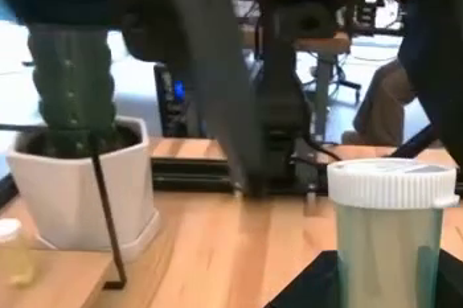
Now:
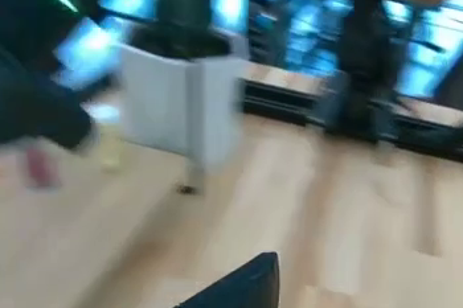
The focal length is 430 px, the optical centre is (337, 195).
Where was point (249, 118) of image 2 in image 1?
[170, 195]
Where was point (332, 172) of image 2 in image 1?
[264, 233]
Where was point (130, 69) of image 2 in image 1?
[30, 176]
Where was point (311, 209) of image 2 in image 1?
[247, 276]
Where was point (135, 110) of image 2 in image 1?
[41, 217]
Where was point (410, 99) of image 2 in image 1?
[331, 145]
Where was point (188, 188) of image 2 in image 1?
[111, 283]
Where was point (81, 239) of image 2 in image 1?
out of view
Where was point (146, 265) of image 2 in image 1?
out of view
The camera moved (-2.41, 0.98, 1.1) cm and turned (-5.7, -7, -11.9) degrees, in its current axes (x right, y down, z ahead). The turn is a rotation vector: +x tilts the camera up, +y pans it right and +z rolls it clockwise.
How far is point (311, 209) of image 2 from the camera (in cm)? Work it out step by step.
In image 1: (247, 276)
Lens distortion: small
Corrected for the turn = (247, 276) rotated by (5.7, 7, 11.9) degrees = (291, 217)
Disparity in x = 291 - 311 = -20 px
Pixels from centre = 291 - 337 = -46 px
Depth = (focal length * move right - pixels from centre * move ahead) / disparity = (430 * (-2.41) - (-46) * 1.1) / (-20) = (-1036.3 - (-50.6)) / (-20) = -985.7 / (-20) = 49.3 cm
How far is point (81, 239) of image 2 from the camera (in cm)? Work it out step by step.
In image 1: out of view, so can't triangulate
Estimated depth ~ 34.4 cm
